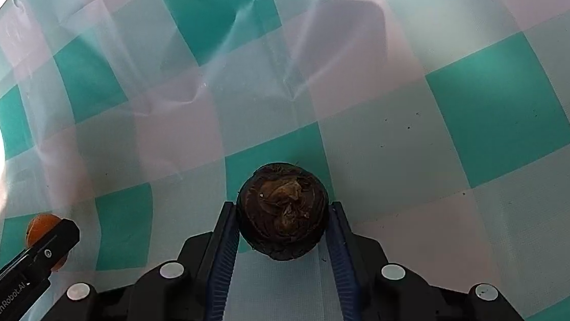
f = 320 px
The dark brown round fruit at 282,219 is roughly 3 cm across.
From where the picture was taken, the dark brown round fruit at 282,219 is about 10 cm away.
